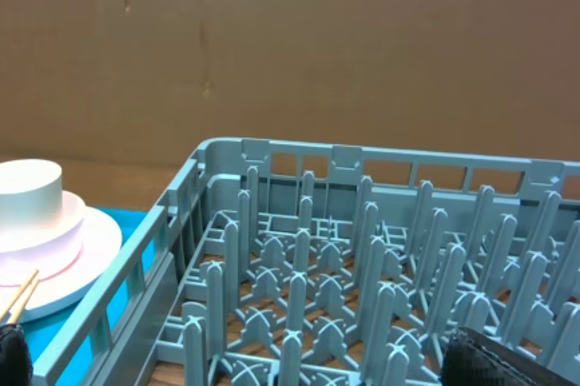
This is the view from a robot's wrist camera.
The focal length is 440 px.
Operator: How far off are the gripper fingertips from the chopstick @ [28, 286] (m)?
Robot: The fingertips are 0.306 metres from the chopstick @ [28, 286].
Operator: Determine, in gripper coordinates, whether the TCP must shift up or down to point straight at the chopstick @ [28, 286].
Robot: To aim directly at the chopstick @ [28, 286], the end effector must shift, in its own frame, down.
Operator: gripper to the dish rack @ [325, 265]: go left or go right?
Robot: I'd say right.
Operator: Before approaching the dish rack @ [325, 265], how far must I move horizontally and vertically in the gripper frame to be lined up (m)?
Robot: To center the dish rack @ [325, 265] on the tool axis, the gripper moves 0.083 metres right and 0.160 metres down.
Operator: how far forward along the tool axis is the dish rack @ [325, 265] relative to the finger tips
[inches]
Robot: The dish rack @ [325, 265]: 10.5 inches.
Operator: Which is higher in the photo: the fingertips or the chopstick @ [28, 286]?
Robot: The chopstick @ [28, 286] is higher in the photo.
